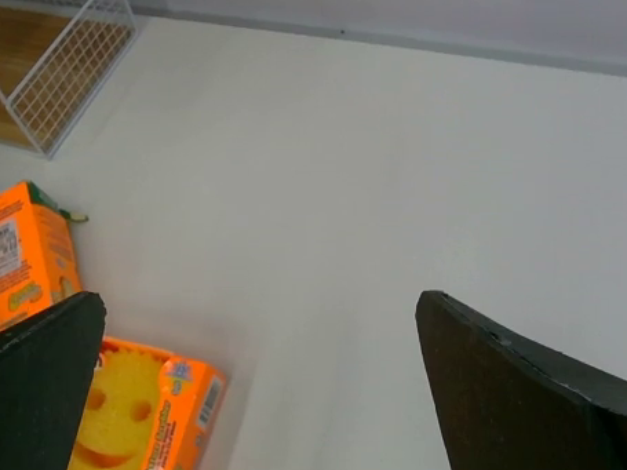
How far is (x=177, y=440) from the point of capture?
1.114 ft

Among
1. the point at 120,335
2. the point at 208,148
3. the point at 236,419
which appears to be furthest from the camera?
the point at 208,148

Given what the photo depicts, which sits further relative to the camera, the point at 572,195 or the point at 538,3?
the point at 538,3

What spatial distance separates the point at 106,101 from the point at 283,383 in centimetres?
36.1

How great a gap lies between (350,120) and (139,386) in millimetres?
313

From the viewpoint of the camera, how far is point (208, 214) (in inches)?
18.90

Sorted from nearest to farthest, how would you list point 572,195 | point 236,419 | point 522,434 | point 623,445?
point 623,445
point 522,434
point 236,419
point 572,195

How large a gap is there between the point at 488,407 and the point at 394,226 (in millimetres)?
361

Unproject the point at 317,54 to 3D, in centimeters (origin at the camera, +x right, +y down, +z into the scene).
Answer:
(0.4, -19.3, 57.8)

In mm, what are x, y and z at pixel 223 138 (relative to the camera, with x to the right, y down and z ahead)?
(-88, -95, 525)

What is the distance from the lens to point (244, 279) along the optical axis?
1.459 feet

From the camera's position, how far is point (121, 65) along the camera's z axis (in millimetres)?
591

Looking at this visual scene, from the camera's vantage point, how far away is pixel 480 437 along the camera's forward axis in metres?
0.111

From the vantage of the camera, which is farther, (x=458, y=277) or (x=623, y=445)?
(x=458, y=277)

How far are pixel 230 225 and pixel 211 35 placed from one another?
10.29 inches

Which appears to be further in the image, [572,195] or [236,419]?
[572,195]

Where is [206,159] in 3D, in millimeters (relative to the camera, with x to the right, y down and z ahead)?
(-104, -73, 513)

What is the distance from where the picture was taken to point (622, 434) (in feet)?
0.227

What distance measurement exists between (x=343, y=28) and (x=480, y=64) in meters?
0.155

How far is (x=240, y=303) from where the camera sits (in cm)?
43.4

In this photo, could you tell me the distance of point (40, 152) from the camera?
51.1cm

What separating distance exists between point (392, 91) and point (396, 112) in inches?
1.11

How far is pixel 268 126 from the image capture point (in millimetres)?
530
